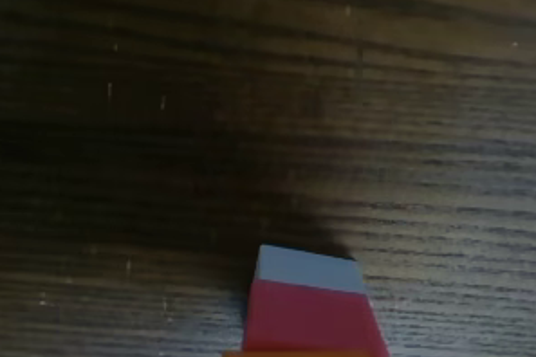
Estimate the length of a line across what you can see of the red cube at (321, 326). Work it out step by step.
Physical span ≈ 2.8 cm
Endpoints: (250, 310), (384, 341)
Apparent span = √((384 − 250)² + (341 − 310)²) = 138 px
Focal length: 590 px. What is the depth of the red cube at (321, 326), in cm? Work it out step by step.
Depth = focal length × physical span / apparent span = 590 × 2.8 / 138 = 12.0 cm
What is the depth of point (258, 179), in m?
0.15
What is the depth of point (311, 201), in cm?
15.0
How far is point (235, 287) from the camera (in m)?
0.15
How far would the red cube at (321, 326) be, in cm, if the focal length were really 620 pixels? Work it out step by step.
Depth = focal length × physical span / apparent span = 620 × 2.8 / 138 = 12.6 cm
